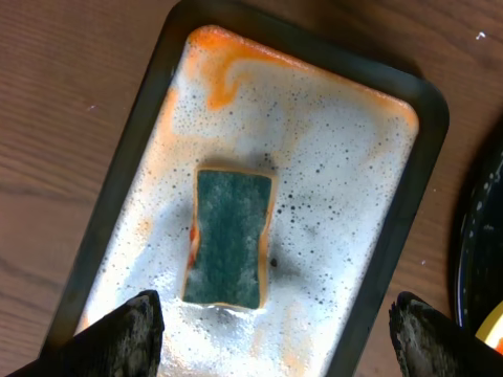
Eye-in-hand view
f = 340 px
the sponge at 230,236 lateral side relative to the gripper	left
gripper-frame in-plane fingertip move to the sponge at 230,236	left 0.030 m; down 0.051 m
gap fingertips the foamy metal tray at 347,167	0.168 m
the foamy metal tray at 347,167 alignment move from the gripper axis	right 0.051 m; down 0.022 m
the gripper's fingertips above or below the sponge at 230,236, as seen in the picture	below
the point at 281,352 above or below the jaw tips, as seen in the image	below
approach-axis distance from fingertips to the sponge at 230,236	0.113 m
